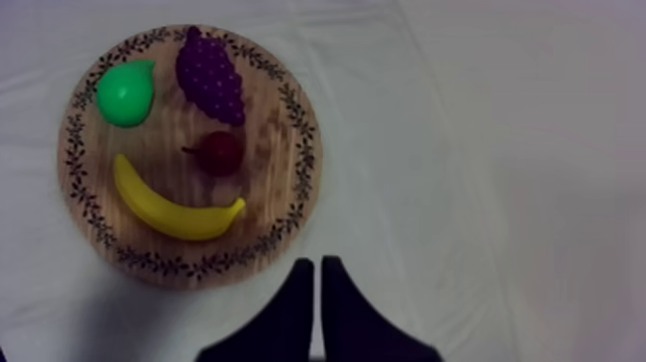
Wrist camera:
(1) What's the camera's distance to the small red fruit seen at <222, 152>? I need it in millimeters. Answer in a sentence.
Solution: In this image, the depth of the small red fruit seen at <222, 152> is roughly 367 millimeters.
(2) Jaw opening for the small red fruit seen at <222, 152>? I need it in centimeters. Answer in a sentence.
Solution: Width-wise, the small red fruit seen at <222, 152> comes in at 5.0 centimeters.
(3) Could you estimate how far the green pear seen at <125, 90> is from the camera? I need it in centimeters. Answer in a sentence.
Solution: Looking through the camera, the green pear seen at <125, 90> is about 31.9 centimeters away.
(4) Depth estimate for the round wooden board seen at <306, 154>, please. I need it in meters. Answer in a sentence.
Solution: Looking through the camera, the round wooden board seen at <306, 154> is about 0.441 meters away.
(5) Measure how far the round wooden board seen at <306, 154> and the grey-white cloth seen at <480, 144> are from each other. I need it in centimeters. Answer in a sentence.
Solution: Going straight from the round wooden board seen at <306, 154> to the grey-white cloth seen at <480, 144> covers 28.6 centimeters.
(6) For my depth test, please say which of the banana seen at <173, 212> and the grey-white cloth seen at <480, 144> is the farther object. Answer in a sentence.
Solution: Between the banana seen at <173, 212> and the grey-white cloth seen at <480, 144>, the more distant from the lens is the grey-white cloth.
